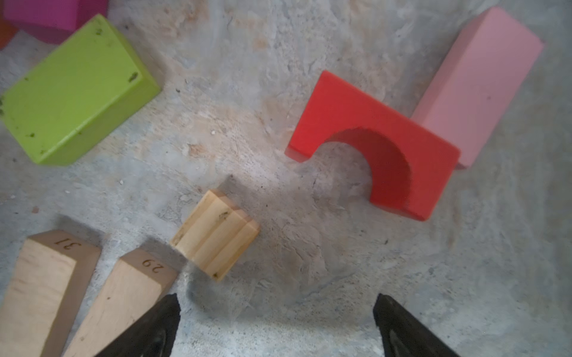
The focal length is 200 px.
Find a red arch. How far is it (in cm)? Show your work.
Pixel: (412, 159)
Opposite edges: (304, 111), (442, 189)
Size in the image = sqrt((442 - 304)**2 + (189 - 111)**2) = 159 px
Actual size ~ 5.9 cm
Distance = focal length * actual size / size in the image = 200 * 5.9 / 159 = 7.4 cm
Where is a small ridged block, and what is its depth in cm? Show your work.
Pixel: (219, 231)
Opposite edges: (193, 262), (237, 207)
Size in the image = sqrt((237 - 193)**2 + (262 - 207)**2) = 70 px
Actual size ~ 3.1 cm
Distance = focal length * actual size / size in the image = 200 * 3.1 / 70 = 8.9 cm
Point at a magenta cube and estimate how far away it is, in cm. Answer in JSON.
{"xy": [50, 19], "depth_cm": 8.3}
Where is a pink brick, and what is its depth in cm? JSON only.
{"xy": [495, 51], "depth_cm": 8.7}
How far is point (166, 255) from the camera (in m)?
0.106
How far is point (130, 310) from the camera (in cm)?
9.4
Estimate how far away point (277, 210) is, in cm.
10.6
